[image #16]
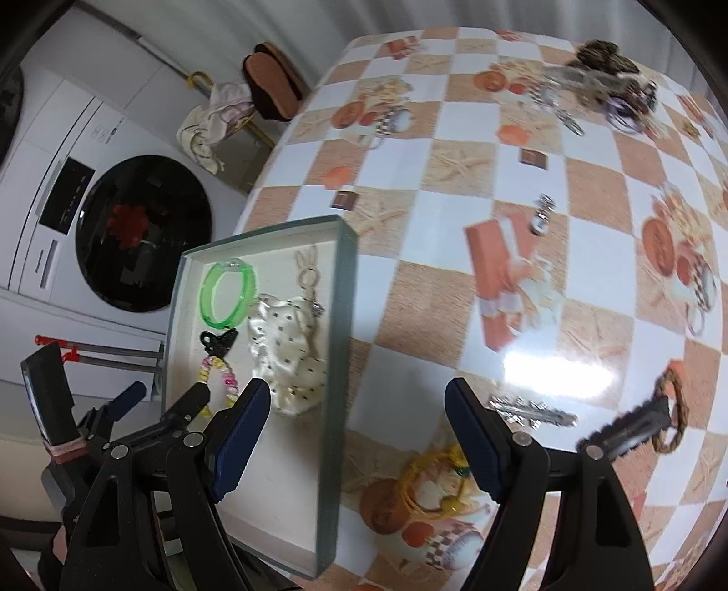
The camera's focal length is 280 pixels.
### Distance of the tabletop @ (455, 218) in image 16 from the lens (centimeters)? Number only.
20.0

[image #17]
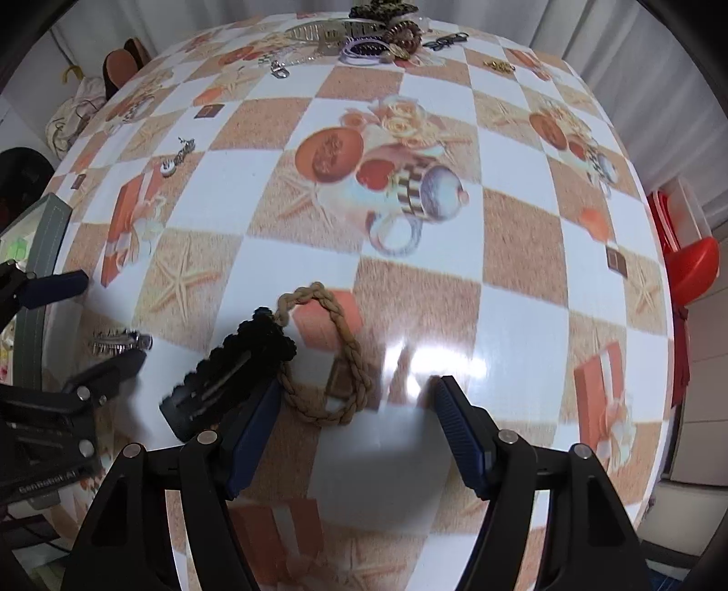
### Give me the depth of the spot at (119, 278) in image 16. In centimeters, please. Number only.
60.7

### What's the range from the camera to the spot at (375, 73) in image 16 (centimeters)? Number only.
28.5

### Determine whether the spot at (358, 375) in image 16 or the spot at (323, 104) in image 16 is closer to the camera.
spot at (358, 375) in image 16

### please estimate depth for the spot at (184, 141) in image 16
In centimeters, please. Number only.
63.1

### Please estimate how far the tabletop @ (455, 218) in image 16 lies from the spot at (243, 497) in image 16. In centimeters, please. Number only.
31.9

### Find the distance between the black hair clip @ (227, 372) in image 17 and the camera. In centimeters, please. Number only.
11.7

